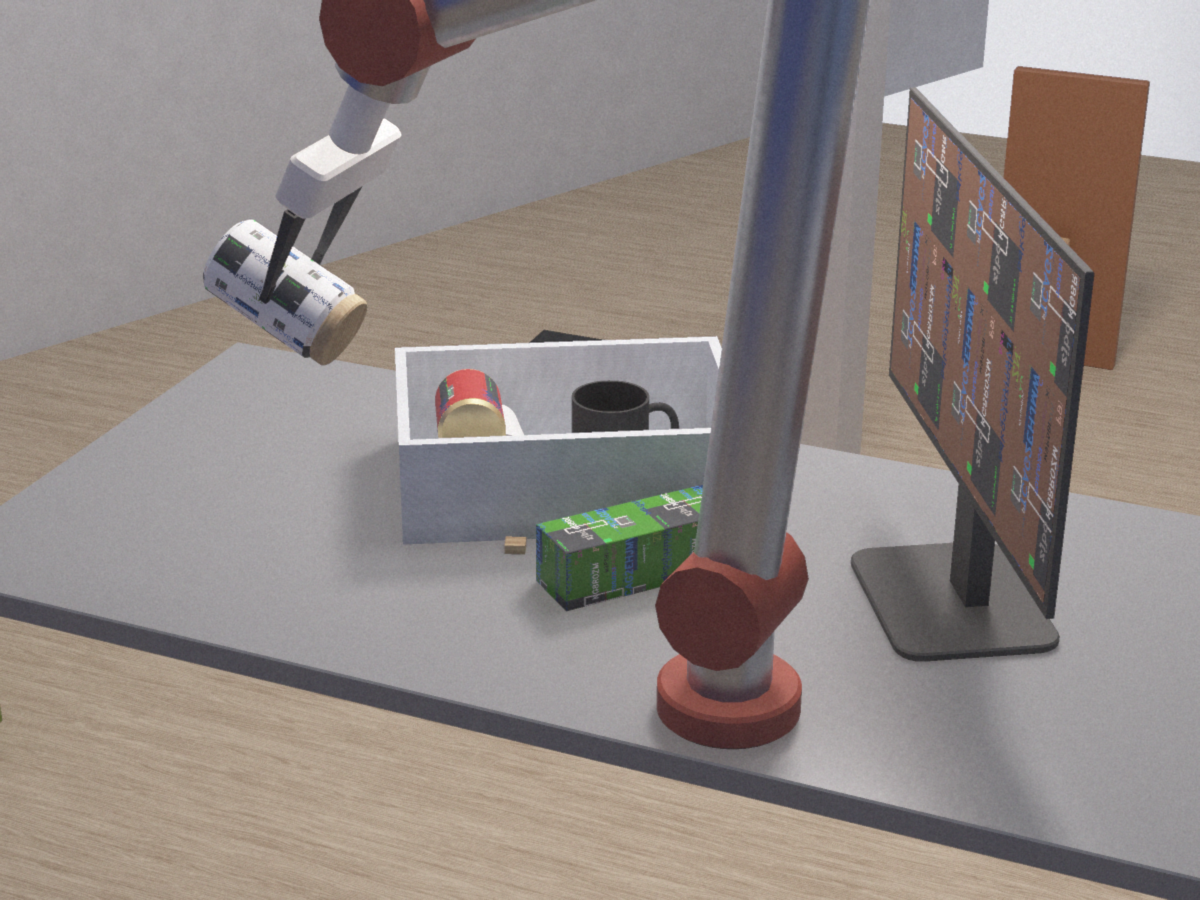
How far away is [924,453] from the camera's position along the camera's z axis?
15.200 feet

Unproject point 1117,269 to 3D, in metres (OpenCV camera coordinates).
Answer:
(1.208, -0.421, 4.931)

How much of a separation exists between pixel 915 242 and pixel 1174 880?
0.745 metres

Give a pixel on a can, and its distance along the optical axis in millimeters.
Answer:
(469, 406), 2270 millimeters

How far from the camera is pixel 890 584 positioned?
2.197m

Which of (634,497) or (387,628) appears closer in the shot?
(387,628)

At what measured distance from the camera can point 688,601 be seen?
6.229 feet

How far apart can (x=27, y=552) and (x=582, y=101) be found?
13.226ft

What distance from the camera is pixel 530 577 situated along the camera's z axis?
2226 millimetres

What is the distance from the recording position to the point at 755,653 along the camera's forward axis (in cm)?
193.1

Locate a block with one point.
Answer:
[515, 545]

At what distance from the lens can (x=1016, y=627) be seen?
2120mm

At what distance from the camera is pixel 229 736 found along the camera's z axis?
3.628 meters

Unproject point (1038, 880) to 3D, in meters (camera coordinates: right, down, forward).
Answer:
(0.682, 0.670, 3.284)

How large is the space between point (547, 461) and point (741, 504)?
0.450 metres

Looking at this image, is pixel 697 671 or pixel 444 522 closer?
pixel 697 671

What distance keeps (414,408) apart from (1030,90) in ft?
9.018

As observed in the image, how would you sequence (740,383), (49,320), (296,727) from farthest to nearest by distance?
(49,320), (296,727), (740,383)

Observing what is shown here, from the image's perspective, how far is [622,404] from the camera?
243.2 cm
